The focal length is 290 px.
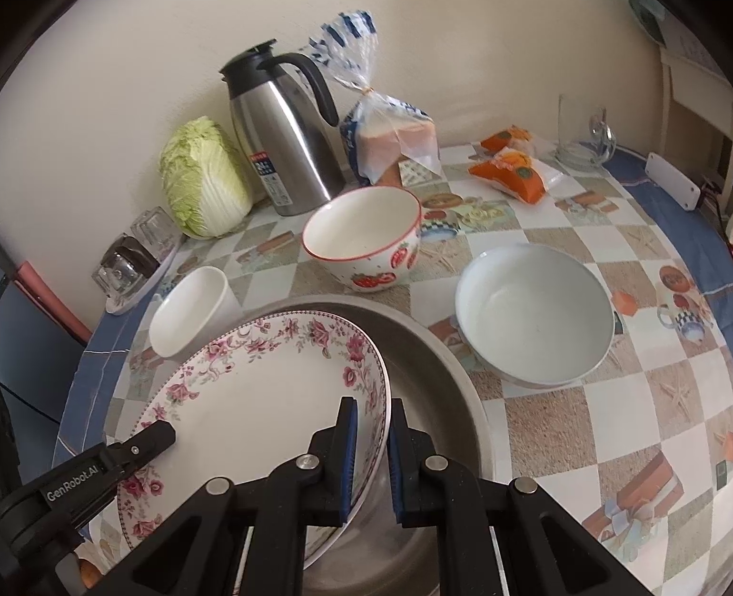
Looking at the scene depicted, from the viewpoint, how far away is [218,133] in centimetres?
36.0

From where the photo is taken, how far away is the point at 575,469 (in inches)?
5.18

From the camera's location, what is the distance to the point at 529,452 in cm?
15.2

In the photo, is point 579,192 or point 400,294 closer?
point 400,294

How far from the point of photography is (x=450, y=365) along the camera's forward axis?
0.149m

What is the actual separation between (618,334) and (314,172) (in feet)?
1.380

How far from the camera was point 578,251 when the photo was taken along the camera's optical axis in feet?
0.802

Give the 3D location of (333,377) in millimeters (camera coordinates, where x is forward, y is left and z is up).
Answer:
(162, 19, -45)

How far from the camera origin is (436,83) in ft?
1.263

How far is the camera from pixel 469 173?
1.148ft

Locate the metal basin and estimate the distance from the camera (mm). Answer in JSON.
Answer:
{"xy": [438, 374], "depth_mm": 152}

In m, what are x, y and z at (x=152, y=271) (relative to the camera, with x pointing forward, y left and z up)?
(0.460, 0.418, 0.065)

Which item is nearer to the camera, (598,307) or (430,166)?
(598,307)

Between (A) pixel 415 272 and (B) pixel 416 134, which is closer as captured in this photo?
(A) pixel 415 272

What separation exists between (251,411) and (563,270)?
0.793 ft

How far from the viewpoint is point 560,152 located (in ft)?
1.167

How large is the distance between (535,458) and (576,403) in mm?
52

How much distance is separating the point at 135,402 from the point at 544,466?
45.1 centimetres

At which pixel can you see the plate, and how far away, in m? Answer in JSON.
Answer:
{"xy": [267, 398], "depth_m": 0.170}
